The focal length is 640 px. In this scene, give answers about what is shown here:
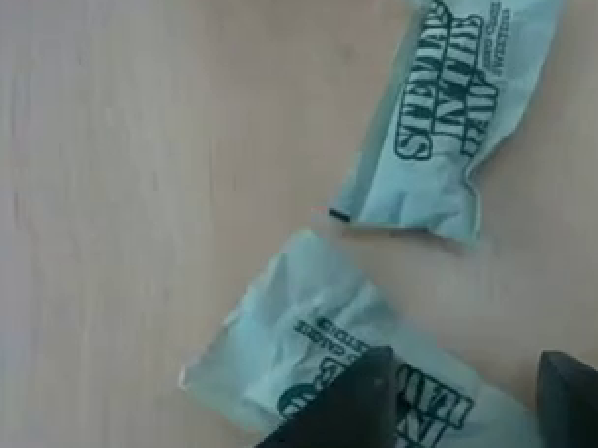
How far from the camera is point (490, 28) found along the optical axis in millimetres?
117

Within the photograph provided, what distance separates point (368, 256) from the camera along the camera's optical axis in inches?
4.53

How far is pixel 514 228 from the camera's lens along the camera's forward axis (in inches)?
4.45

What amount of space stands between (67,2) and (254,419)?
0.09 metres

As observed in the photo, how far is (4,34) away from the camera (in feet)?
0.44

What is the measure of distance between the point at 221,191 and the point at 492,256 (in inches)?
2.01

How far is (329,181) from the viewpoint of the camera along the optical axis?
0.12 m

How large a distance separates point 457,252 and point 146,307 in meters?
0.06

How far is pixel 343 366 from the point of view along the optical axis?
105 millimetres

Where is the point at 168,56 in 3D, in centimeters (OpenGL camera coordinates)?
(-2.4, 3.2, -12.9)

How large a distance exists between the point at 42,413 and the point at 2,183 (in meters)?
0.04

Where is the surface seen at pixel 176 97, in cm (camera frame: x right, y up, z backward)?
(-2.2, 2.3, -12.7)

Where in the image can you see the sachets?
(402, 423)

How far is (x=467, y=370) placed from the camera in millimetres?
101

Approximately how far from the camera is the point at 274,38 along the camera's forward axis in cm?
12.8
